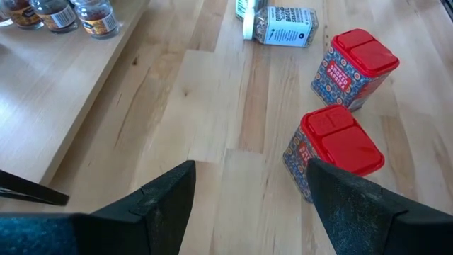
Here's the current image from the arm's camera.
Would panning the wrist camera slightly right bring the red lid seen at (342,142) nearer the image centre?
yes

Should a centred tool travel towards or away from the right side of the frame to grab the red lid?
towards

